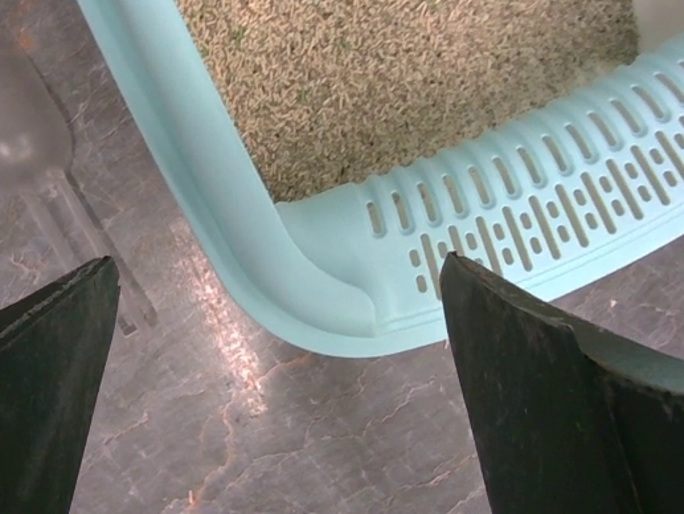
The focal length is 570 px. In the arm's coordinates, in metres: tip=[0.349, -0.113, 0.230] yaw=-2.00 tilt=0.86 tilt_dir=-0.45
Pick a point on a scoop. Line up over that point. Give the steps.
Scoop: at (11, 130)
Where the gripper would land: (275, 235)
Gap right in the image ≈ -0.149 m
Gap up in the image ≈ 0.053 m
Image right, in the arm's axes = (cos(yaw), sin(yaw)) = (cos(-2.00), sin(-2.00)) = (-0.416, -0.909)
Image up, in the arm's axes = (-sin(yaw), cos(yaw)) = (0.909, -0.416)
Move = gap right * image right + gap up * image up = -0.149 * (-0.416, -0.909) + 0.053 * (0.909, -0.416) = (0.110, 0.113) m
New position = tip + move = (0.349, -0.113) + (0.110, 0.113) = (0.459, 0.000) m
Length of the move = sqrt(0.110^2 + 0.113^2) = 0.158 m
Lined up already (within 0.02 m)? 0.158 >= 0.02, so no
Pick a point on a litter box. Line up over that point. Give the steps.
Litter box: at (580, 186)
Where the gripper would land: (275, 235)
Gap right in the image ≈ 0.144 m
Gap up in the image ≈ 0.022 m
Image right, in the arm's axes = (cos(yaw), sin(yaw)) = (cos(-2.00), sin(-2.00)) = (-0.416, -0.909)
Image up, in the arm's axes = (-sin(yaw), cos(yaw)) = (0.909, -0.416)
Move = gap right * image right + gap up * image up = 0.144 * (-0.416, -0.909) + 0.022 * (0.909, -0.416) = (-0.040, -0.140) m
New position = tip + move = (0.349, -0.113) + (-0.040, -0.140) = (0.309, -0.253) m
Length of the move = sqrt((-0.040)^2 + (-0.140)^2) = 0.146 m
Lined up already (within 0.02 m)? 0.146 >= 0.02, so no
